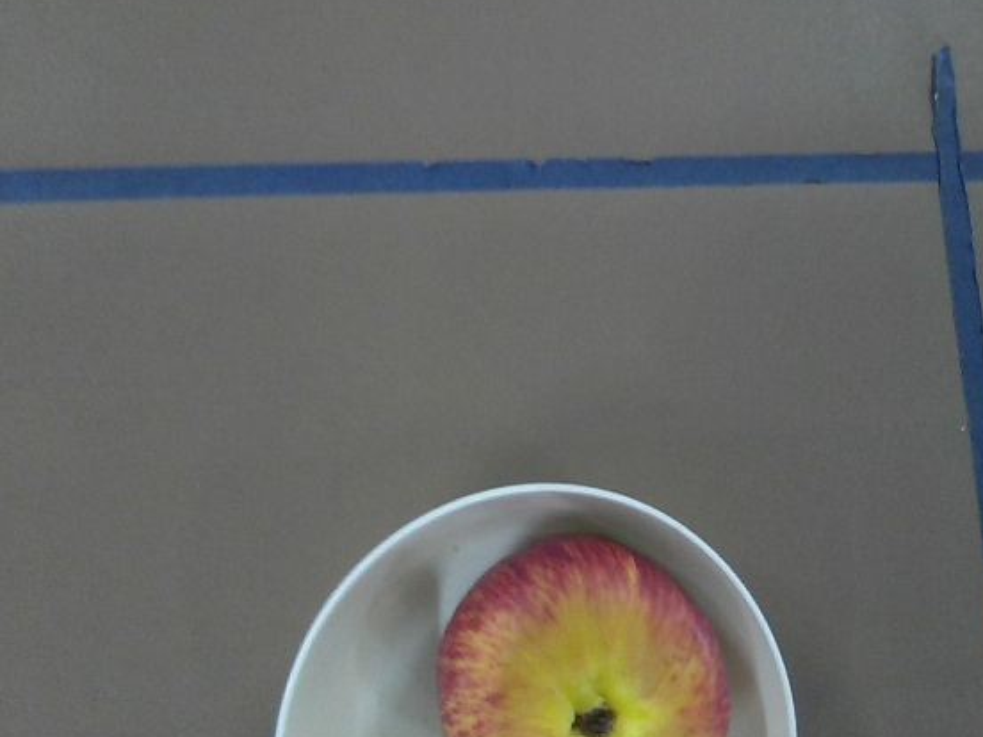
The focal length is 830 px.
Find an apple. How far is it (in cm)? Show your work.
Position in the image: (583, 680)
Edge pixels: (437, 667), (723, 667)
Size in pixels = 723 − 437 = 286 px
Real size ≈ 7.4 cm
Distance from the camera = focal length × real size / size in pixels = 830 × 7.4 / 286 = 21.5 cm
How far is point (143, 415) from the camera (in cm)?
23.6
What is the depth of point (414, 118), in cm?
25.3
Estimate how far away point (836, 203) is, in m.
0.26
